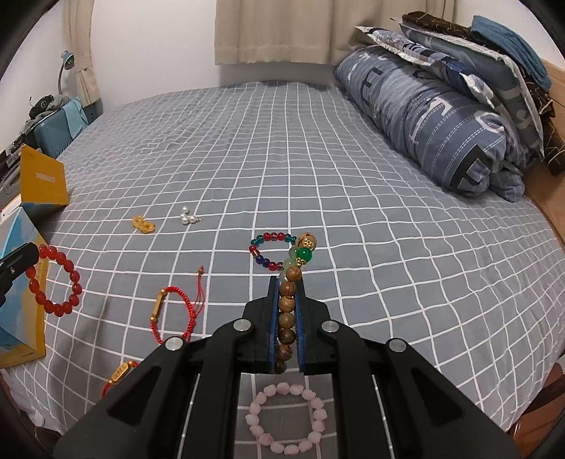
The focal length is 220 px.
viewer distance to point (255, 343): 6.8 cm.
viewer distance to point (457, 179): 35.3 cm.
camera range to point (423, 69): 42.7 cm.
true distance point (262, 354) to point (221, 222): 26.3 cm.
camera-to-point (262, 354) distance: 6.3 cm.
